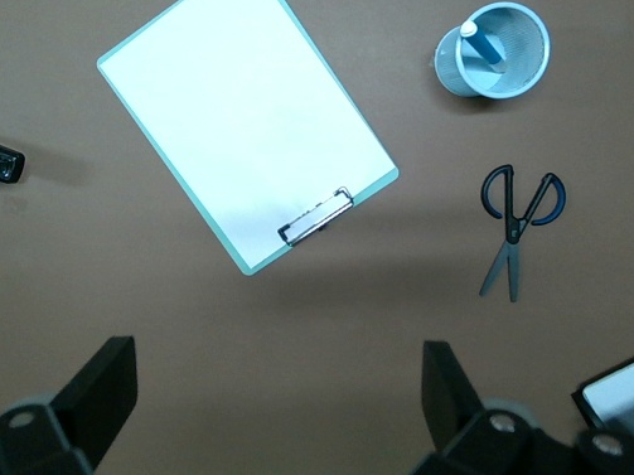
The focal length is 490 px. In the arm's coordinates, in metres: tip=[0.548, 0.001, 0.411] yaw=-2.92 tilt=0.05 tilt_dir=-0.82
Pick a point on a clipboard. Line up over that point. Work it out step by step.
Clipboard: pixel (224, 81)
Where the gripper would land: (312, 201)
Gap right in the image ~ -0.099 m
Gap up in the image ~ 0.140 m
Image right, in the arm's axes = (cos(yaw), sin(yaw)) = (cos(-2.92), sin(-2.92)) = (-0.976, -0.220)
Image up, in the arm's axes = (-sin(yaw), cos(yaw)) = (0.220, -0.976)
Move = gap right * image right + gap up * image up = -0.099 * (-0.976, -0.220) + 0.140 * (0.220, -0.976) = (0.127, -0.115) m
Goal = tip + move = (0.548, 0.001) + (0.127, -0.115) = (0.675, -0.114) m
Distance to move = sqrt(0.127**2 + (-0.115)**2) = 0.171 m
Already lined up (within 0.02 m)? 0.171 >= 0.02, so no
